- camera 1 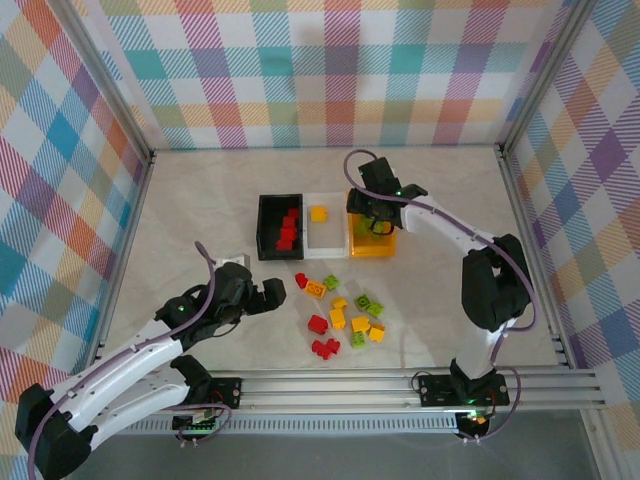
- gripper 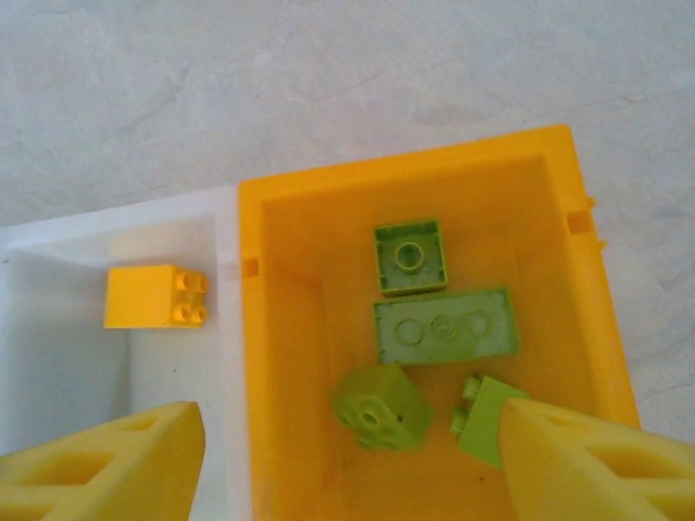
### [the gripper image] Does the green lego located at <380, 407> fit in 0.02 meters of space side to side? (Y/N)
N

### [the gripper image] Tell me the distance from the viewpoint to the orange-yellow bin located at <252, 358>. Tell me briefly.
The orange-yellow bin located at <252, 358> sits about 0.149 meters away.

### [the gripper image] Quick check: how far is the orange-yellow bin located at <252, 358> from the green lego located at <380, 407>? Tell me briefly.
Close to 0.053 meters.

